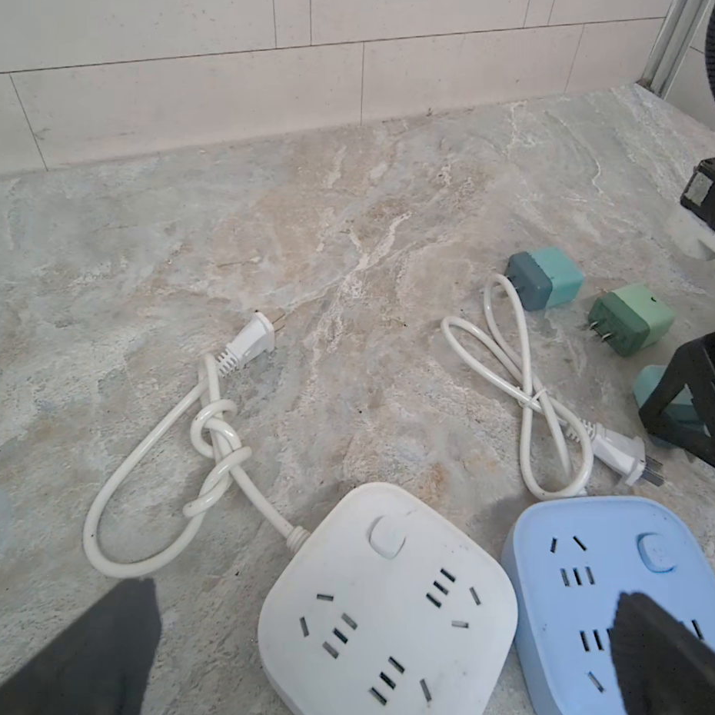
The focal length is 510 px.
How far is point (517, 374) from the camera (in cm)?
35.3
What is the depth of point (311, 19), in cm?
52.3
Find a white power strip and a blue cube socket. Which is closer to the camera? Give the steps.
White power strip: at (387, 627), depth ≈ 22.2 cm
Blue cube socket: at (545, 274), depth ≈ 39.3 cm
Comparison: 22.2 < 39.3
Closer: white power strip
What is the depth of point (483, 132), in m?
0.594
